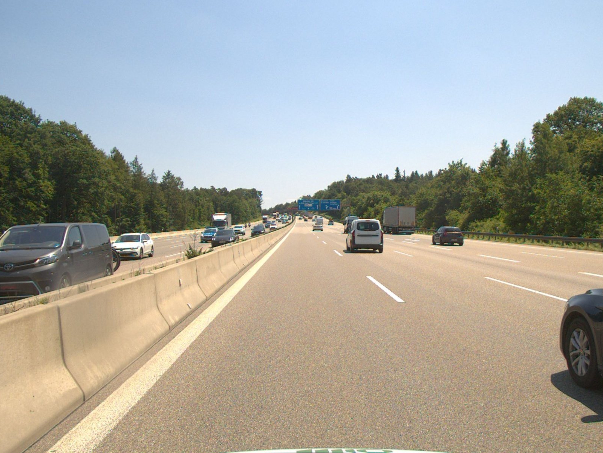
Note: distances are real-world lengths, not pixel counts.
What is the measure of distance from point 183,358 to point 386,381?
2407 mm

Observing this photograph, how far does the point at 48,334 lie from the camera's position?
195 inches

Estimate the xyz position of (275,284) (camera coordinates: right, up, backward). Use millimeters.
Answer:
(-650, -1400, -15414)

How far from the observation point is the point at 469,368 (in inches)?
259

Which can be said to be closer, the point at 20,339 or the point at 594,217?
the point at 20,339

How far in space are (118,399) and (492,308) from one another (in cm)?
782

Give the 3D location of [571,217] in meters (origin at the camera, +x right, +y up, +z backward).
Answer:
(24.67, 0.79, -55.16)

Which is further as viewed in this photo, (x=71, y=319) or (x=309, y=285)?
(x=309, y=285)

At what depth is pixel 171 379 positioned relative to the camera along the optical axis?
6011mm

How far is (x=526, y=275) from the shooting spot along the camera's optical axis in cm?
1847

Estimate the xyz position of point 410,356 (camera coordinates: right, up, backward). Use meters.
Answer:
(1.29, -1.46, -7.21)

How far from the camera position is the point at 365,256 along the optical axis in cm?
2864

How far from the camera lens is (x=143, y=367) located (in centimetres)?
651

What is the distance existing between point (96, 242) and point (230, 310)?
6.96m

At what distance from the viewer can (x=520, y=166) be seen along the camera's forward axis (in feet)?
223

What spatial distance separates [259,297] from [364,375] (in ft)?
22.4

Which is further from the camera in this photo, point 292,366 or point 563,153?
point 563,153

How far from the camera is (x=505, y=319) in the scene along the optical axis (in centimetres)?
991

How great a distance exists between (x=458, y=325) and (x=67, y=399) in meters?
6.18

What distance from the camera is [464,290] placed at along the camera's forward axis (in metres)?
14.1

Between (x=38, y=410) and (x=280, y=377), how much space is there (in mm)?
2412

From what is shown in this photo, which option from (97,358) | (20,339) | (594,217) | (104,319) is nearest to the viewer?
(20,339)

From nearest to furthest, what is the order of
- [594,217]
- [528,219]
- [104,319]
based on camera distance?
1. [104,319]
2. [594,217]
3. [528,219]
